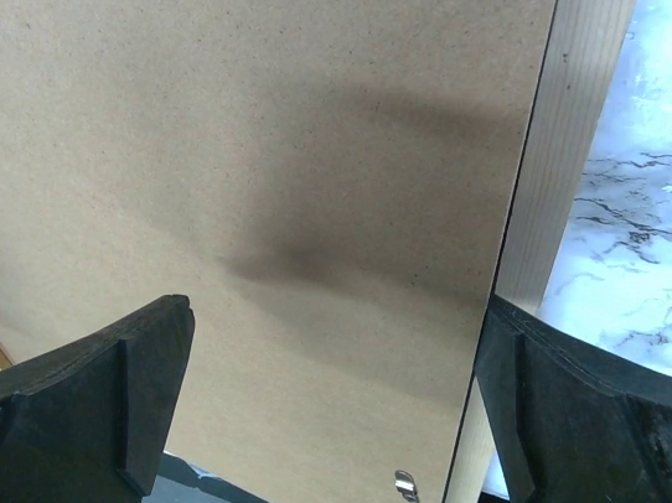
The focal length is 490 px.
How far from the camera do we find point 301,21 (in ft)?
0.42

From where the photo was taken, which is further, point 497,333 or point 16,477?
point 497,333

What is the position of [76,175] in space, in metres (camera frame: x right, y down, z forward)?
(-0.109, -0.032, 0.205)

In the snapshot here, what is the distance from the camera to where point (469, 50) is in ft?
0.38

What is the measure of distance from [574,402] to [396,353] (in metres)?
0.11

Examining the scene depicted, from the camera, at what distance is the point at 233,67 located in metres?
0.14

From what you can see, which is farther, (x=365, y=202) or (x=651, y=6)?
(x=365, y=202)

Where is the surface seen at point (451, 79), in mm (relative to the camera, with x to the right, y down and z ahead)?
(29, -43, 121)

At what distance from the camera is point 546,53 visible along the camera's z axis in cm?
11.0

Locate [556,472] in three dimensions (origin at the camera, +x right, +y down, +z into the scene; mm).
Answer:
(40, 40, 88)

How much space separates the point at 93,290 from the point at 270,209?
130mm

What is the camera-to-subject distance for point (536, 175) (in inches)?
5.00

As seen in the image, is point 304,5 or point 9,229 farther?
point 9,229

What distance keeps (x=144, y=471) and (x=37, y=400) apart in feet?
0.16

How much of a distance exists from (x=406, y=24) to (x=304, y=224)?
0.07 metres

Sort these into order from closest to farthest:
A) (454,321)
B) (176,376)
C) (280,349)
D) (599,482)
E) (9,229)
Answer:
(599,482), (176,376), (454,321), (280,349), (9,229)

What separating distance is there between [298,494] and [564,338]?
269 mm

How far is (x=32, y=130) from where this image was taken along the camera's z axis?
201 millimetres

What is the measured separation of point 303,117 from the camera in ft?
0.47

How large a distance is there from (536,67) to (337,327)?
0.12 meters

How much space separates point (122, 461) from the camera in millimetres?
105

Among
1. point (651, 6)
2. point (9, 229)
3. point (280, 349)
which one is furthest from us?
point (9, 229)

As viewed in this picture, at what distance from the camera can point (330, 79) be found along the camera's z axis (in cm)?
13.4
